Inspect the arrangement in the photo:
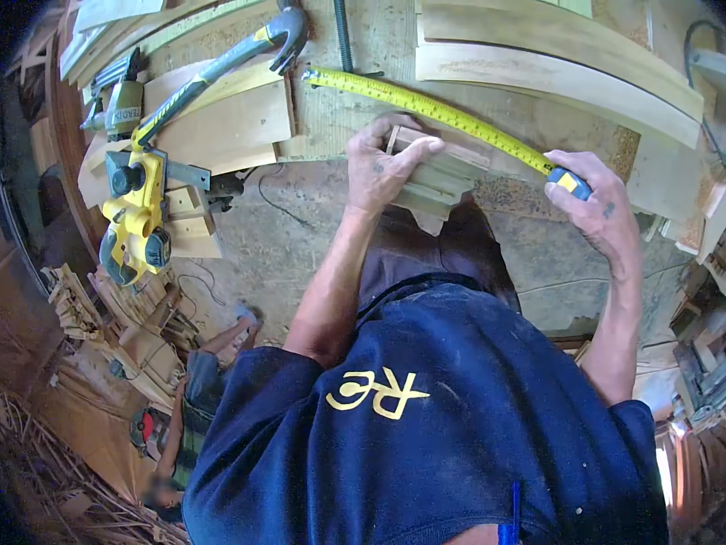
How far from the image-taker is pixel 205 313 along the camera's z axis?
2.004 m

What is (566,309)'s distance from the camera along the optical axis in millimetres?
1376

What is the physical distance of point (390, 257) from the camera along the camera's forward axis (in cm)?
52.4

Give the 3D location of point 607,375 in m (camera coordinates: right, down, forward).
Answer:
(0.282, 0.116, 0.215)

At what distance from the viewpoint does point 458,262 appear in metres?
0.553

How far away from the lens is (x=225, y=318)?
6.448 ft

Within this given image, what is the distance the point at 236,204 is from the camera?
1371mm

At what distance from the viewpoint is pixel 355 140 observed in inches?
11.64

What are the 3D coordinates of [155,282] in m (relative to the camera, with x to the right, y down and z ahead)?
(-1.611, 0.052, 1.739)

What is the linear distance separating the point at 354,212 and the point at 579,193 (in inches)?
10.48

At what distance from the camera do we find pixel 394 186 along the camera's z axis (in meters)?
0.313

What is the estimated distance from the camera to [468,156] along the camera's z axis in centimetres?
29.2

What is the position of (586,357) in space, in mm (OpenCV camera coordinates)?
(290, 108, 267)
